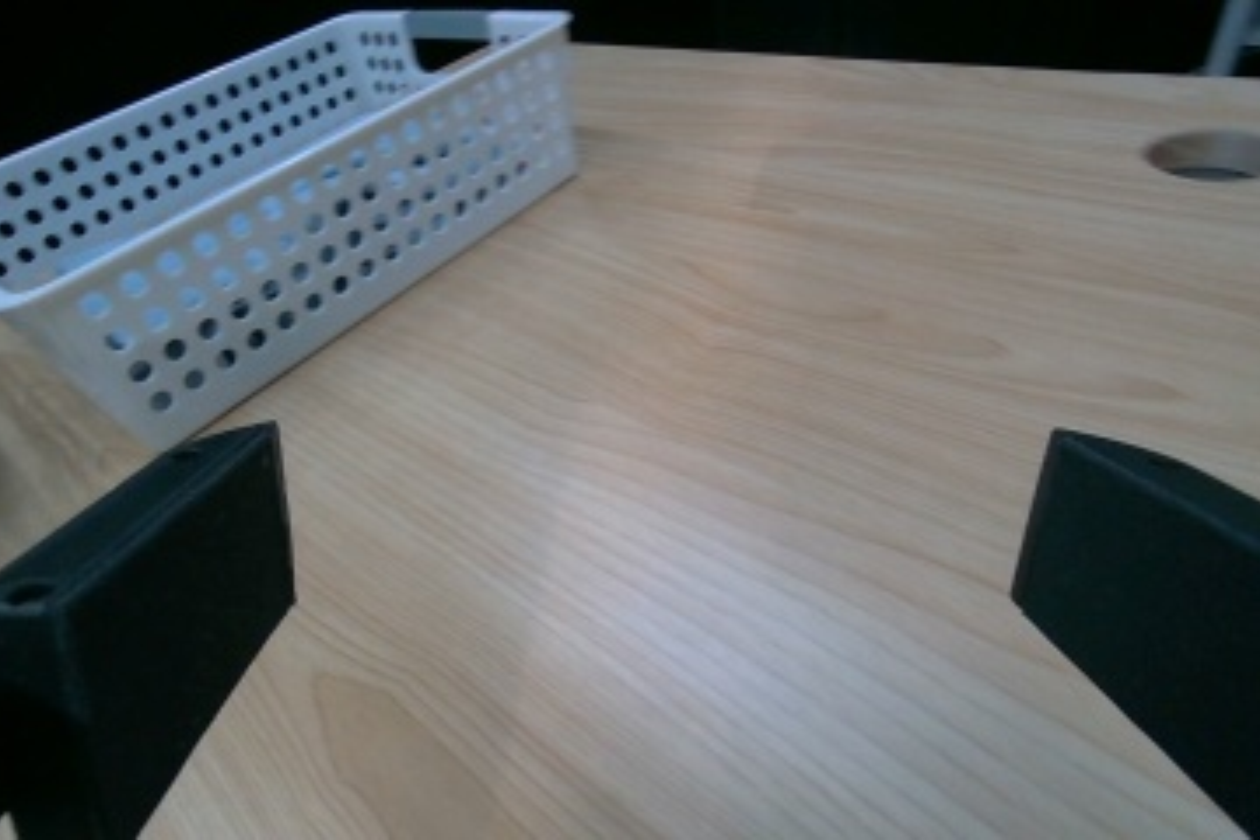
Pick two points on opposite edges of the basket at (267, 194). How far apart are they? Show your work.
True size: about 27.0 cm
Edge pixels: (19, 330), (568, 98)
Size in the image = sqrt((568 - 19)^2 + (330 - 98)^2) = 596 px
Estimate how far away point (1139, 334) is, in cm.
25.4
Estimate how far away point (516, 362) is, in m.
0.311
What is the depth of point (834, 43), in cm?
147.6
